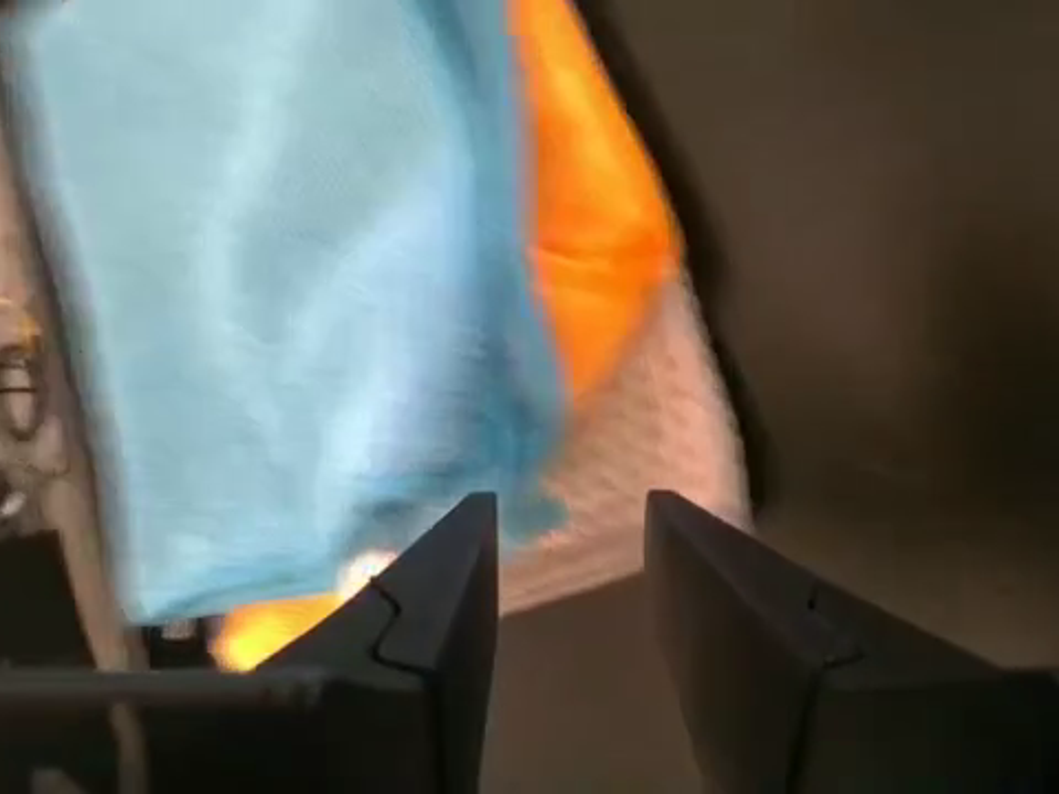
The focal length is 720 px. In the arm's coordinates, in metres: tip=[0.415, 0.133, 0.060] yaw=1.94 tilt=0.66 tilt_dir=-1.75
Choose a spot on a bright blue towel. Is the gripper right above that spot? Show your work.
Bright blue towel: at (270, 153)
Spot straight below the gripper: (708, 482)
Offset right in the image ≈ -0.095 m
Offset up in the image ≈ 0.080 m
Image right, in the arm's axes = (cos(yaw), sin(yaw)) = (cos(1.94), sin(1.94)) = (-0.361, 0.933)
Image up, in the arm's axes = (-sin(yaw), cos(yaw)) = (-0.933, -0.361)
Move = offset right × image right + offset up × image up = -0.095 × (-0.361, 0.933) + 0.080 × (-0.933, -0.361) = (-0.040, -0.118) m
New position = tip + move = (0.415, 0.133) + (-0.040, -0.118) = (0.375, 0.015) m
Length of the move = √((-0.040)² + (-0.118)²) = 0.125 m
Lined up (within 0.02 m)? 0.125 ≥ 0.02, so no
